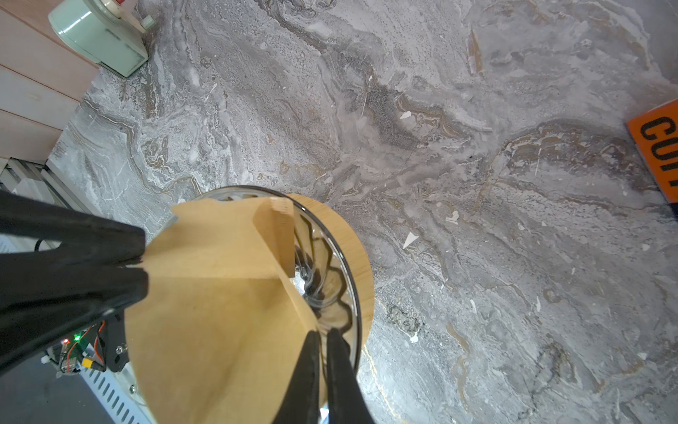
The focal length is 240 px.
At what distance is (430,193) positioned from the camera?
0.838 ft

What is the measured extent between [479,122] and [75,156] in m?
0.59

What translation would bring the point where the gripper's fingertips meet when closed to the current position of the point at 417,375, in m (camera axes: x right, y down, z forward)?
(0.096, 0.108, 0.144)

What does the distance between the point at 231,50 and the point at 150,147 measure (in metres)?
0.18

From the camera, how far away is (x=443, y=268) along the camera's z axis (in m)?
0.24

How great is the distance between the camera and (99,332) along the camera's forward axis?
0.32 metres

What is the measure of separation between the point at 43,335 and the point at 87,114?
0.48 meters

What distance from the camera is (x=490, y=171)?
24.5 cm

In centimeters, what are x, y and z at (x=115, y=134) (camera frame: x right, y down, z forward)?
(-32.9, -11.0, 37.5)

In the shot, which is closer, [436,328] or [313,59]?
[436,328]

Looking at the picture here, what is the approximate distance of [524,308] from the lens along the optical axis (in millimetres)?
224

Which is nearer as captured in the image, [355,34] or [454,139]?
[454,139]

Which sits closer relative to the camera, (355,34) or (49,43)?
(355,34)

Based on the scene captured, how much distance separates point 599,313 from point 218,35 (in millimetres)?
536

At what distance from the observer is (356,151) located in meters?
0.28

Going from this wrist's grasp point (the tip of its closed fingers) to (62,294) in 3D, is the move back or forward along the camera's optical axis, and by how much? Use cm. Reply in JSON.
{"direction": "back", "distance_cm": 2.6}

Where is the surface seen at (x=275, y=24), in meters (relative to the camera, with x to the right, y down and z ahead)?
(-0.066, -0.239, 0.328)

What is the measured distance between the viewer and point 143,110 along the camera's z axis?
1.203 ft

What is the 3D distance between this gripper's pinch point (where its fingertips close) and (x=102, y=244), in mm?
90

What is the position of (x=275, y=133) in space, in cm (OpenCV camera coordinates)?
(-6.3, -9.1, 30.8)

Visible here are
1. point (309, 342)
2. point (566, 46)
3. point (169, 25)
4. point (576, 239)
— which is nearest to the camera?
point (309, 342)

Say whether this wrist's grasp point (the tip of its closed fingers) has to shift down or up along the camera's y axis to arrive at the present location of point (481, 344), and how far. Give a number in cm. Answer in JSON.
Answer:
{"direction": "down", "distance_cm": 7.3}

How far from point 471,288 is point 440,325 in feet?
0.15

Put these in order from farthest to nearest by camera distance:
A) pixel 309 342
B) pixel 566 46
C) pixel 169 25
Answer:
1. pixel 169 25
2. pixel 566 46
3. pixel 309 342

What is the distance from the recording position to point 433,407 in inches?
9.14

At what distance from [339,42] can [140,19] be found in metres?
0.35

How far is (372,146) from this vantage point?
10.88 inches
